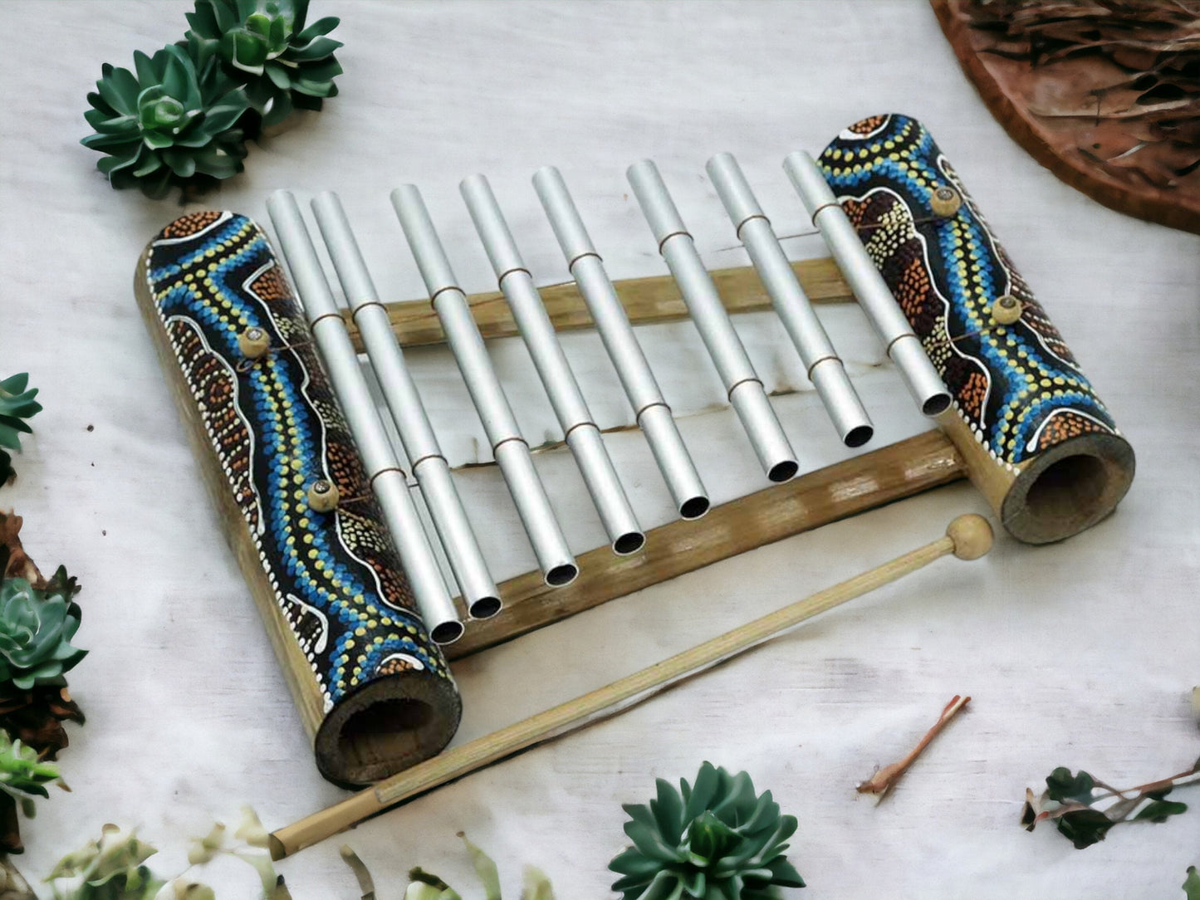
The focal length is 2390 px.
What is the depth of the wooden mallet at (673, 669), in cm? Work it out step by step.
Edge pixels: (269, 837), (991, 528)
Real span ≈ 24.3 cm
Span in the image = sqrt((991 - 269)^2 + (837 - 528)^2) = 785 px
Depth = focal length * real span / span in the image = 2390 * 24.3 / 785 = 74.0 cm
